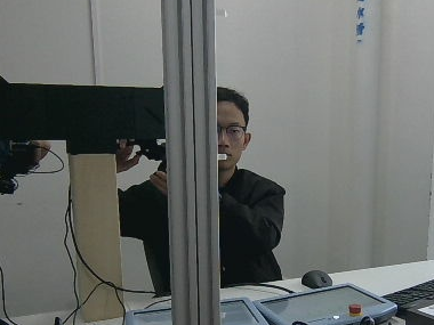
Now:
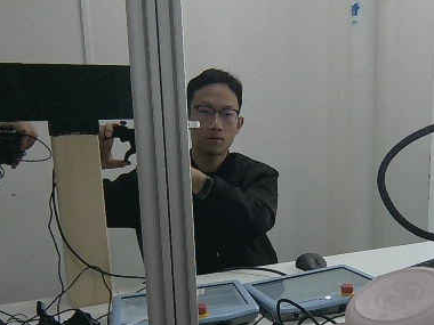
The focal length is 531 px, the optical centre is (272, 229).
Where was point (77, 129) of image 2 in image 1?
[95, 148]
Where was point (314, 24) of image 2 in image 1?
[320, 42]
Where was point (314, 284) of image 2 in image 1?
[322, 303]
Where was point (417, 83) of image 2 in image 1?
[420, 103]
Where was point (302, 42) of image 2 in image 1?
[307, 59]
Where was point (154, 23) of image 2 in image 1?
[189, 62]
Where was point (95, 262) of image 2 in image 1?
[109, 278]
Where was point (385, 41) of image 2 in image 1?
[389, 61]
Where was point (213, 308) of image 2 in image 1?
out of view
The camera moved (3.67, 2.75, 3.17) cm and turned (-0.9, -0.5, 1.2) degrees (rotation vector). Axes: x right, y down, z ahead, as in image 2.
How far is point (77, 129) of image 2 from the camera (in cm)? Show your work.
Same point in image 1: (95, 148)
Lens distortion: small
With the camera's turn undone = (95, 148) rotated by (0.9, 0.5, -1.2) degrees = (98, 143)
Parallax in x = 98 - 77 = 21 px
Pixels from centre = 98 - 272 = -174 px
Depth = (focal length × move right - pixels from centre × move ahead) / parallax = (531 × 3.67 - (-174) × 3.17) / 21 = (1948.77 - (-551.58)) / 21 = 2500.35 / 21 = 119.1 cm
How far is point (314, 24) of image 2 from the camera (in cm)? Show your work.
Same point in image 1: (320, 42)
Lens distortion: small
With the camera's turn undone = (320, 42) rotated by (0.9, 0.5, -1.2) degrees = (321, 31)
Parallax in x = 321 - 314 = 7 px, too small to triangulate
Depth ≈ 273.3 cm
